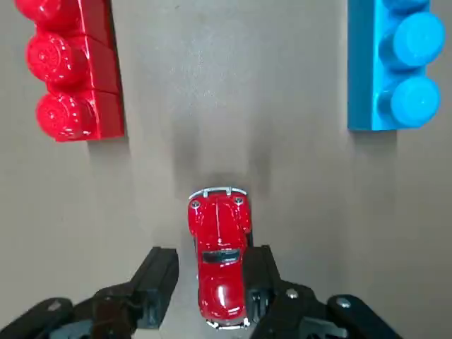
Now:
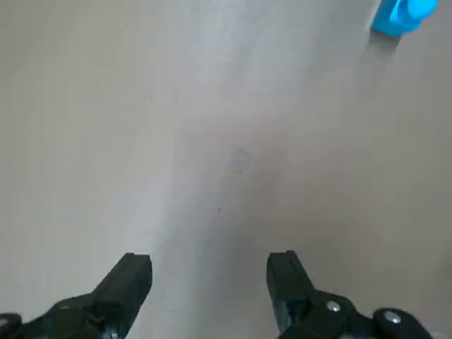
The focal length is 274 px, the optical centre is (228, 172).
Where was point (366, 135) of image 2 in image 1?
[406, 267]
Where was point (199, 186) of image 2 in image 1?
out of view
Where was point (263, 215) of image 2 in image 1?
out of view
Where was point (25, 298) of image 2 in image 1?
out of view
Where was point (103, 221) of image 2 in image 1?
out of view
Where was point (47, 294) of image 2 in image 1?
out of view
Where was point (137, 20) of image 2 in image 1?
[51, 240]
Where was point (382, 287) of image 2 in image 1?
out of view
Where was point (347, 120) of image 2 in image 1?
[370, 258]
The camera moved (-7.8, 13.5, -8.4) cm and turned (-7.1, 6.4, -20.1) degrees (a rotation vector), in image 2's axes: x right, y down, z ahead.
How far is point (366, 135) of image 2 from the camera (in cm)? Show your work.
Same point in image 1: (406, 267)
Lens distortion: small
With the camera's turn undone = (406, 267) rotated by (7.1, -6.4, 20.1) degrees = (327, 271)
Disparity in y = 271 - 135 = 136 px
Pixels from centre = 271 - 172 = 99 px
Depth = (focal length · move down - pixels from centre · move ahead) / disparity = (274 · 13.5 - 99 · (-8.4)) / 136 = (3699 - (-831.6)) / 136 = 4530.6 / 136 = 33.3 cm
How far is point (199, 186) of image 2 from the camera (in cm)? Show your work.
Same point in image 1: out of view, so can't triangulate
Depth by eye ≈ 34.5 cm
